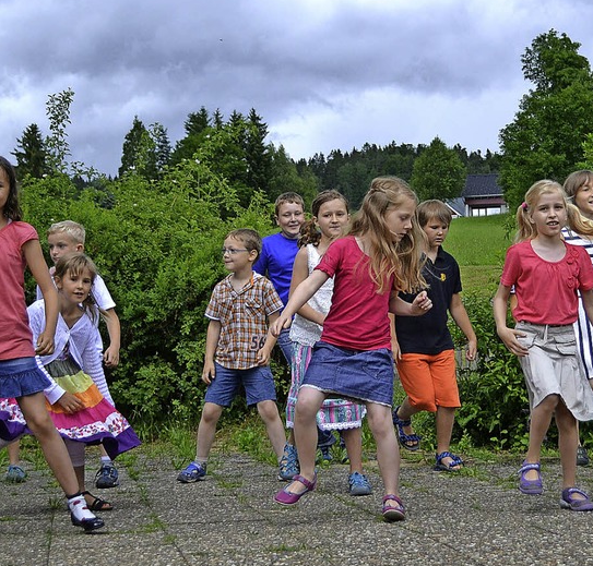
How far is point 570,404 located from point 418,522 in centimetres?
114

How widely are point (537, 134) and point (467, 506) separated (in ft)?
140

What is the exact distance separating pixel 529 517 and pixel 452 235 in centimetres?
4647

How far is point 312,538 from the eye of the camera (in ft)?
13.1

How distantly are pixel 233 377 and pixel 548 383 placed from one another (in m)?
2.24

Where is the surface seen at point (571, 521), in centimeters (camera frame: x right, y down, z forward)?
(125, 108, 426)

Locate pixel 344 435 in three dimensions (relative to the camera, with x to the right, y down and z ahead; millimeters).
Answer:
(283, 900, 5536)

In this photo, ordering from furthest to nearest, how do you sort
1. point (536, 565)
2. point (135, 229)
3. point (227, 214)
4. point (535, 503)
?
1. point (227, 214)
2. point (135, 229)
3. point (535, 503)
4. point (536, 565)

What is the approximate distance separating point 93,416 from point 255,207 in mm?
5208

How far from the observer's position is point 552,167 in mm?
43998

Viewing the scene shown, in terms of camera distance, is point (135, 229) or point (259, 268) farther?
point (135, 229)

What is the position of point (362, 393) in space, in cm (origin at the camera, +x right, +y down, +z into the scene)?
(33, 56, 476)

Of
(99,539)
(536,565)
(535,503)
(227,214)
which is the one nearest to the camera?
(536,565)

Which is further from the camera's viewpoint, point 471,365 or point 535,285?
point 471,365

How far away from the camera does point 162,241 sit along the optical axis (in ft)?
29.2

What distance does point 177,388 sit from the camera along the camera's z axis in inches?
326

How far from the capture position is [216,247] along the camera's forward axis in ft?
27.8

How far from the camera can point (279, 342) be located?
22.1 ft

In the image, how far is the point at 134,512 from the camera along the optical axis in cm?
487

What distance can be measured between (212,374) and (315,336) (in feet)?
2.73

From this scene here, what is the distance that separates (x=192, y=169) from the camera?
418 inches

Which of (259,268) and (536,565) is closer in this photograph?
(536,565)

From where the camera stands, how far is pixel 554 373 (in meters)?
4.94
